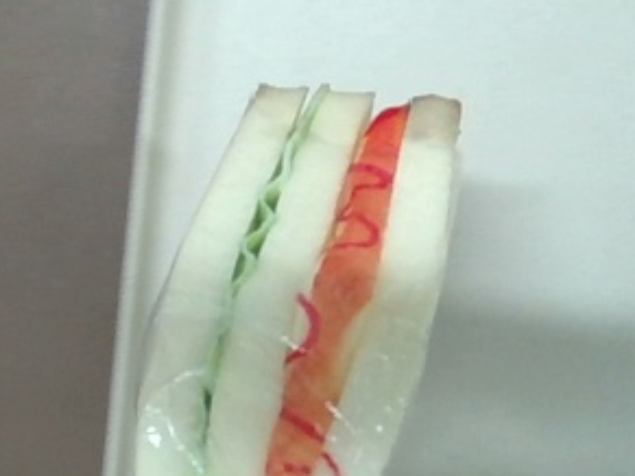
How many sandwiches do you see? I see one sandwich.
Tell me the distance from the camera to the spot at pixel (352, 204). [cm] 16.0 centimetres.
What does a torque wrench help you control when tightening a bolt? It helps control how much turning force is applied to the bolt.
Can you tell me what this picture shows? It shows a sandwich with green and orange-red fillings, in clear plastic wrap, against a smooth whitish surface.
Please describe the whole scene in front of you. A layered sandwich in shiny clear wrapping is in front of a plain, pale surface with a raised edge on the left. Its white bread layers are separated by a wavy green filling and an orange one with red squiggly strips. Beyond the pale edge, a plain greyish-brown surface is visible.
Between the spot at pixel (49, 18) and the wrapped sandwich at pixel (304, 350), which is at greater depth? The spot at pixel (49, 18).
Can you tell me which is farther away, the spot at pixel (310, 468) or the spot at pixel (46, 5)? The spot at pixel (46, 5).
